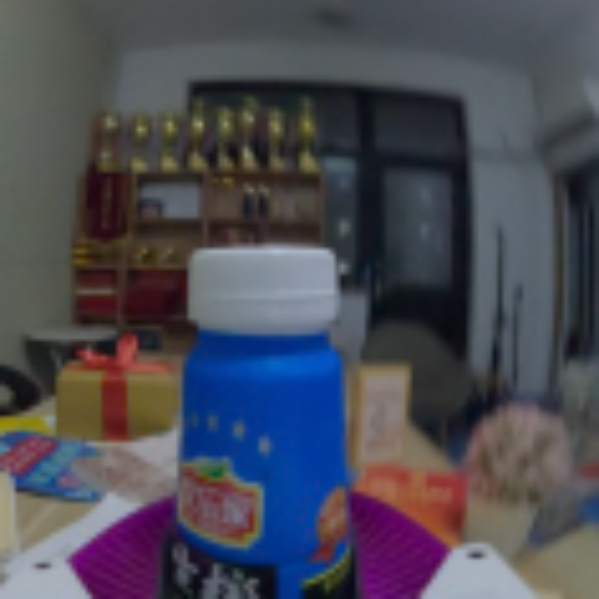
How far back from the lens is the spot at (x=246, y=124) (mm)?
3178
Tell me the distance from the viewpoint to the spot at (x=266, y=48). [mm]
3339
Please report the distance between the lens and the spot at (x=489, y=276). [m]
3.553
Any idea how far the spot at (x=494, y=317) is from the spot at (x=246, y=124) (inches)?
101.4
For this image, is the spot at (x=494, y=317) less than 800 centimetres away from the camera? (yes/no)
Yes
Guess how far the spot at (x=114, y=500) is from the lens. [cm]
44.4
